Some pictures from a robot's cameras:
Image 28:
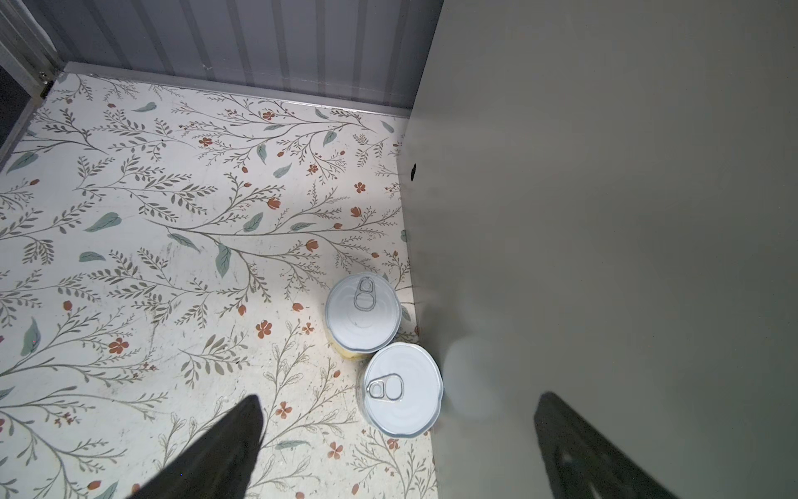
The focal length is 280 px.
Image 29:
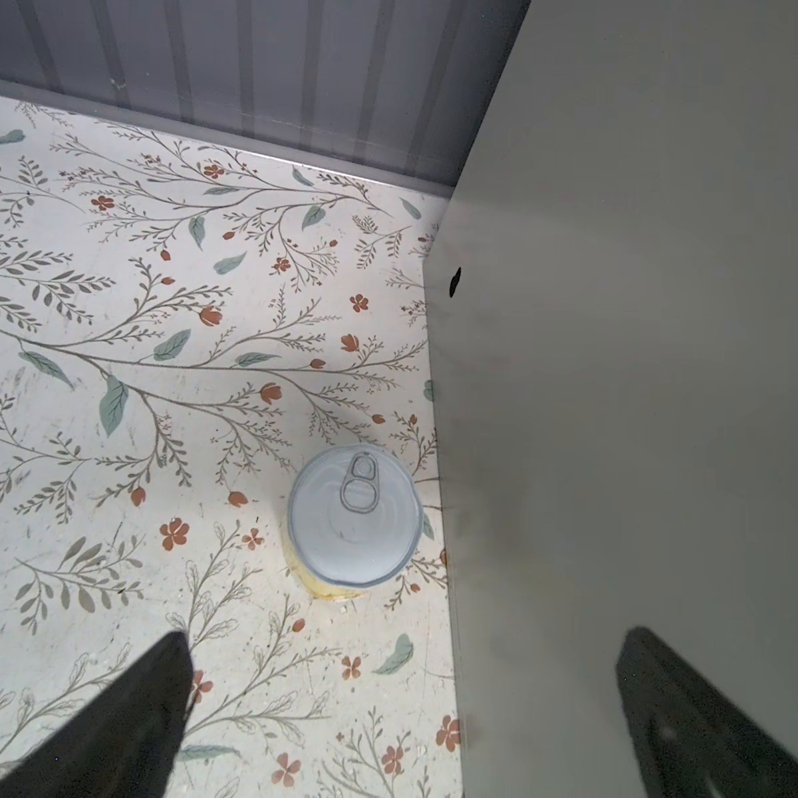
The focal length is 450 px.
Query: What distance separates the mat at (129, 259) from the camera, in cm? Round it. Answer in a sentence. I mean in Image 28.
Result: Measured from the camera, the mat at (129, 259) is 30 cm away.
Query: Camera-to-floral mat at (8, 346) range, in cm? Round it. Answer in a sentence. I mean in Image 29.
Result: The estimated depth of the floral mat at (8, 346) from the camera is 29 cm.
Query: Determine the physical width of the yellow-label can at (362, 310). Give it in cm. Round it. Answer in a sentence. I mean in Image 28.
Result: A grasp on the yellow-label can at (362, 310) requires a jaw opening of about 7 cm.
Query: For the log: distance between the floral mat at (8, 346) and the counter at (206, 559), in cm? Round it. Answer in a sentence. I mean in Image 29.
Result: A straight line from the floral mat at (8, 346) to the counter at (206, 559) would be 19 cm long.
